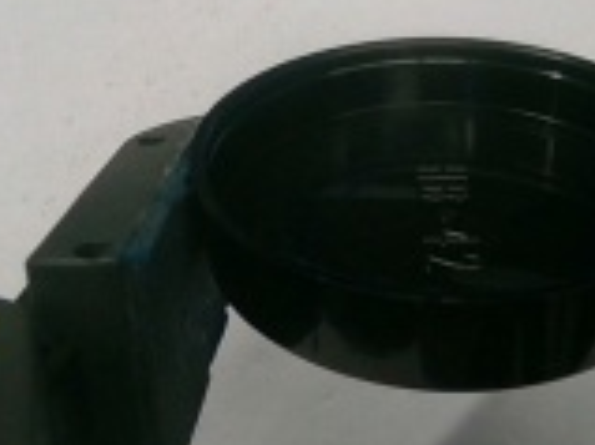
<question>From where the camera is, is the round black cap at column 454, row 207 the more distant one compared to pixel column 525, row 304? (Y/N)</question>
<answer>Y.</answer>
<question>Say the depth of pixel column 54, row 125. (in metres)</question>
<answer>0.197 metres.</answer>
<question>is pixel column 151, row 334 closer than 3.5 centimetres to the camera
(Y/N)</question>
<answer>N.</answer>
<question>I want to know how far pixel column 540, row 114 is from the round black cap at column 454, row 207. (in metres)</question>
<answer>0.017 metres.</answer>
